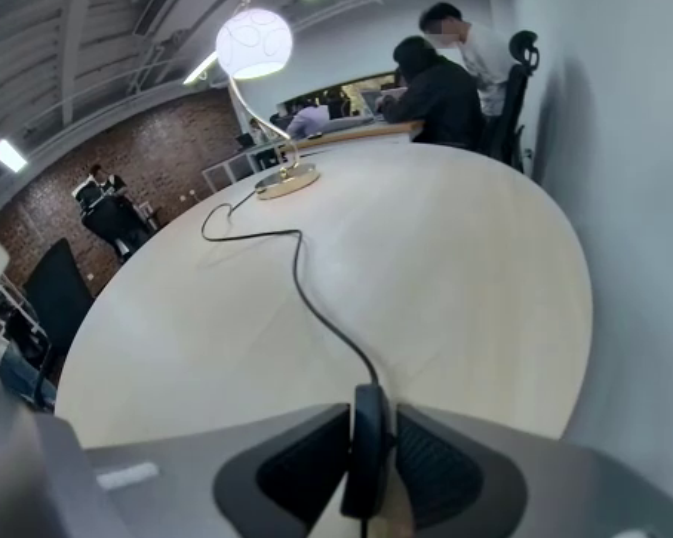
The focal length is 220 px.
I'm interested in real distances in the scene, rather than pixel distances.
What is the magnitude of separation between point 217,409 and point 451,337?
0.570ft

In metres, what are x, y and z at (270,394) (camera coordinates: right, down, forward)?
(-0.047, 0.083, 0.136)

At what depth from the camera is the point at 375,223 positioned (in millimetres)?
273

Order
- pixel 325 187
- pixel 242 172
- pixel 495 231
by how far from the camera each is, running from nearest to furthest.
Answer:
pixel 495 231 < pixel 325 187 < pixel 242 172

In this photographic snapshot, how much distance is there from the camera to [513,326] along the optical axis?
11.8cm

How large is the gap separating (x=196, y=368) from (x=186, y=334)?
57 millimetres

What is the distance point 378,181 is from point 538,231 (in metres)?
0.278

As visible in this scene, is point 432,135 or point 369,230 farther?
point 432,135

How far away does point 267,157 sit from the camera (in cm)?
374.4

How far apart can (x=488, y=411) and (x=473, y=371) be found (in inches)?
0.99

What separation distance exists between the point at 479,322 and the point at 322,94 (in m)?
4.729

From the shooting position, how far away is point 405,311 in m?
0.157

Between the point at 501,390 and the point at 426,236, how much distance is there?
167mm

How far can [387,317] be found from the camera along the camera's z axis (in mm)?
157

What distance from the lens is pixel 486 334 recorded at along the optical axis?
0.398 feet

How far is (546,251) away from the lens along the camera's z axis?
158 millimetres

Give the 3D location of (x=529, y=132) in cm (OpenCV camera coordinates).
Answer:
(154.6, -121.6, 133.6)

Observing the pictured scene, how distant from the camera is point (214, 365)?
171 millimetres

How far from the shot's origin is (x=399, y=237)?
0.234m

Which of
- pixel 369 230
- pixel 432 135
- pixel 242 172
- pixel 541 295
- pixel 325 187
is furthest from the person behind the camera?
pixel 242 172

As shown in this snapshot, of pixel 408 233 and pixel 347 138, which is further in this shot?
pixel 347 138

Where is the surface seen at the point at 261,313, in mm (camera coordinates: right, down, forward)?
(-70, 40, 203)

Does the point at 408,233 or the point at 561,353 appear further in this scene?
the point at 408,233
